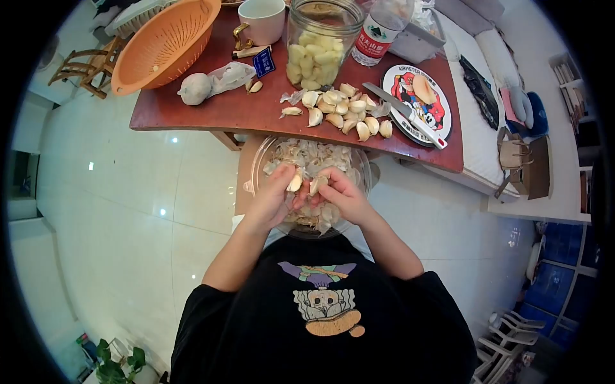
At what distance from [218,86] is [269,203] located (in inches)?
9.26

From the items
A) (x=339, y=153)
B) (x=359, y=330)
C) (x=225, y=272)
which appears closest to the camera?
(x=359, y=330)

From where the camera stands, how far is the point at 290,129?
0.316 metres

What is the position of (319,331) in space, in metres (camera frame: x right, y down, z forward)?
(0.014, 0.148, 0.182)

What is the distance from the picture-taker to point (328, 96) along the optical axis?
0.290 metres

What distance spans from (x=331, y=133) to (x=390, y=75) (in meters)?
0.186

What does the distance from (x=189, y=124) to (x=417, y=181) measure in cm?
112.2

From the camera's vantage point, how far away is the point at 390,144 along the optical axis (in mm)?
335

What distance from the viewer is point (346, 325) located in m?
0.188

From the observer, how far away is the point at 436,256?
1174 mm

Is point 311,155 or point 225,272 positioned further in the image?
point 311,155

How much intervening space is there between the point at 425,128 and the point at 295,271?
0.351 meters

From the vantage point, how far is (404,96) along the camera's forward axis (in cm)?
33.1

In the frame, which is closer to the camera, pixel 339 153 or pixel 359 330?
pixel 359 330

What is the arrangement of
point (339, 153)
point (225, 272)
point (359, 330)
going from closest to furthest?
point (359, 330) → point (225, 272) → point (339, 153)

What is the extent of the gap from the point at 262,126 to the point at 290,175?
0.318 feet

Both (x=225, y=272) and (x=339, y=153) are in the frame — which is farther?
(x=339, y=153)

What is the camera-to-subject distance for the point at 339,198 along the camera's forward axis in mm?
310

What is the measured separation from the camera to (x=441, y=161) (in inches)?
13.58

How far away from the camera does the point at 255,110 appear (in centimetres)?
30.7

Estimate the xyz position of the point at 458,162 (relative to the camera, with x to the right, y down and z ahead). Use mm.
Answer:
(351, -82, 348)

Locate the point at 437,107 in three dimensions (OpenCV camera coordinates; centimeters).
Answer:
(29.4, -20.6, 33.6)

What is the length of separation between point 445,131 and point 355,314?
39.4 centimetres
